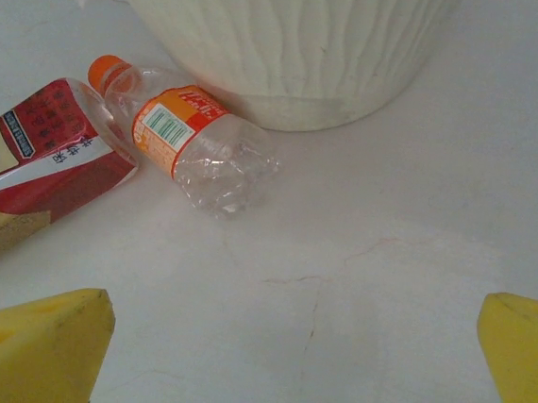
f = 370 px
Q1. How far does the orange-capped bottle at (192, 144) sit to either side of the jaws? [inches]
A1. Left 2.3 in

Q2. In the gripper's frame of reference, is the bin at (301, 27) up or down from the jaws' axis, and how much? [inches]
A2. Up 2.3 in

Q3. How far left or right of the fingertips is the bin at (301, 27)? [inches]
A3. Right 0.1 in

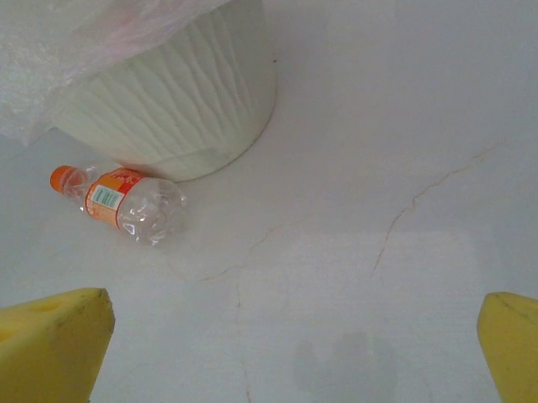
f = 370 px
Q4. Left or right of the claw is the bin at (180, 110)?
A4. Left

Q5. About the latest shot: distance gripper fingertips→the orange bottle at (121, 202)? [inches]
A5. Around 11.4 in

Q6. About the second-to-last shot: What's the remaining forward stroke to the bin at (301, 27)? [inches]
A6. Around 3.9 in

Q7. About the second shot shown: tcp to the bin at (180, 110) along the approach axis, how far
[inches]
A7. Around 8.5 in

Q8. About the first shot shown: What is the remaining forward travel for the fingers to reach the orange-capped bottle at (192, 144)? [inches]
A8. Around 5.3 in

